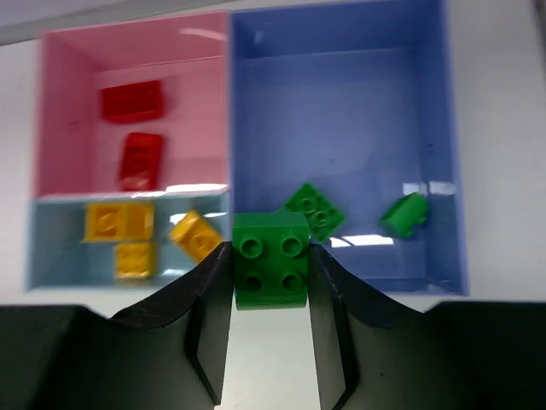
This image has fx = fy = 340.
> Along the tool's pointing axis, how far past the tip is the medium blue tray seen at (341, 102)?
19.9 cm
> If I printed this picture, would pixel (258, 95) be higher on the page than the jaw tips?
yep
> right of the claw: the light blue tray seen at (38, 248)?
nope
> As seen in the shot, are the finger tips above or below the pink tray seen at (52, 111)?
below
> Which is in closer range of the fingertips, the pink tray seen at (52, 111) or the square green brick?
the square green brick
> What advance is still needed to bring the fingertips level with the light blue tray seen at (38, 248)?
6.8 cm
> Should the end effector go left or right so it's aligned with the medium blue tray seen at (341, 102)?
right
